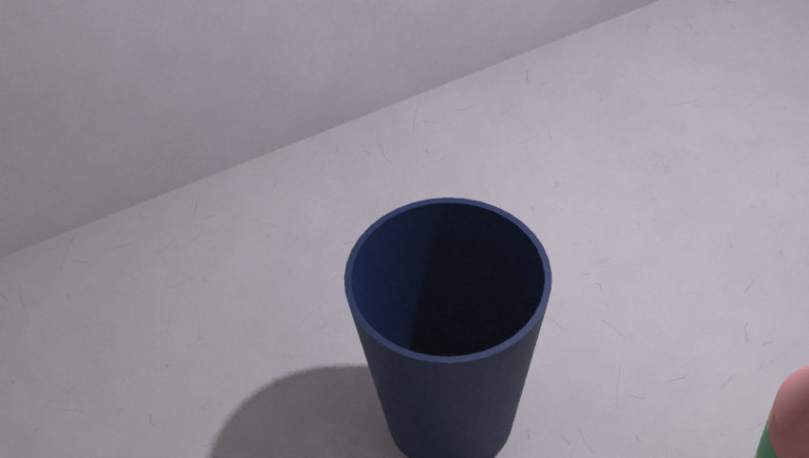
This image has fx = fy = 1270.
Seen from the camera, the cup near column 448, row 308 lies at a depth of sixty-one centimetres.
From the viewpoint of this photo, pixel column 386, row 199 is seventy-two centimetres away.
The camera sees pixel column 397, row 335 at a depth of sixty-one centimetres.
